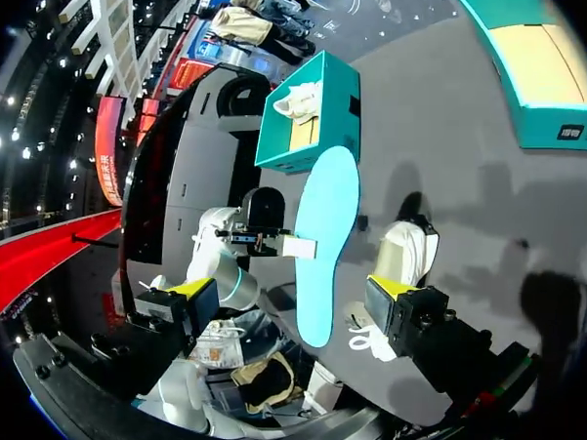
Range to the insole at pixel [326, 246], in m?
0.23
Can you tell if the spot at pixel [165, 119] is more than 1 metre away from the camera? (yes/no)
yes
I need the actual distance from the insole at pixel [326, 246] to the spot at pixel [322, 183], not the on-screen one. In m, please.
0.08
Tell me how far it is between the spot at pixel [165, 119] and the spot at pixel [162, 255]. In m, please.
1.70
Compute the depth of the spot at pixel [162, 255] in camera coordinates. In m, please.
2.19
Could you work out the distance between the spot at pixel [196, 86] and the spot at pixel [182, 175], in m?
1.24
